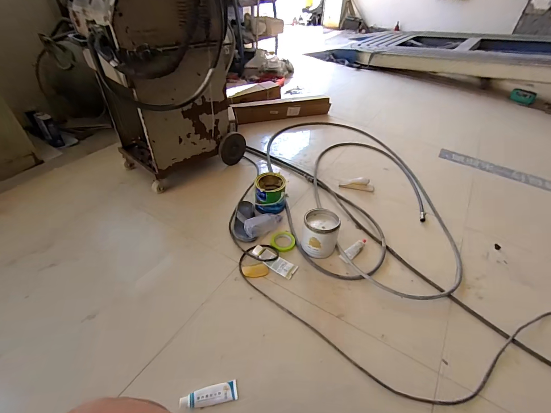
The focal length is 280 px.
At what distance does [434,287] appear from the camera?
107.7cm

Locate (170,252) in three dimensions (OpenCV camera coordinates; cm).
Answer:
(-62.9, 28.2, 169.4)

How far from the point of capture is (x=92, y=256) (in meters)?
1.31

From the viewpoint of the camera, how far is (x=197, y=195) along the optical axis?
1757 mm

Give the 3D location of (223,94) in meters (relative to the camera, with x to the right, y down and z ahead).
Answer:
(-0.271, -0.595, 1.531)

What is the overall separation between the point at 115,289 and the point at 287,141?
137.9cm

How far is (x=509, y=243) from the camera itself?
1305 mm

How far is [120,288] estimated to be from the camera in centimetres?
139.5

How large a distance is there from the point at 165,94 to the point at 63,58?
104.6 cm

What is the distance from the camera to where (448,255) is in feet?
3.93

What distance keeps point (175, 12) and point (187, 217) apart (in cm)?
103.4

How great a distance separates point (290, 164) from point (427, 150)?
1.10m

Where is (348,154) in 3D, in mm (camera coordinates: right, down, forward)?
(499, -351, 1886)

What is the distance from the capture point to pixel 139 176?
5.484 feet

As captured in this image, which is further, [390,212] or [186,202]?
[186,202]

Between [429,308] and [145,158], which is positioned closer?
[429,308]

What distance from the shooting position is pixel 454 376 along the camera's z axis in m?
0.84

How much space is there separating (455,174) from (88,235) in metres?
2.10

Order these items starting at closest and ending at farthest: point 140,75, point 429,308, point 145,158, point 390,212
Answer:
point 429,308 → point 140,75 → point 390,212 → point 145,158

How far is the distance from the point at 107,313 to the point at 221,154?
96.5 cm

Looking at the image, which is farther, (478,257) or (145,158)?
(145,158)

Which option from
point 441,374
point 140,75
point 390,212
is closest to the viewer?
point 441,374

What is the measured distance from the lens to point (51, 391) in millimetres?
1002
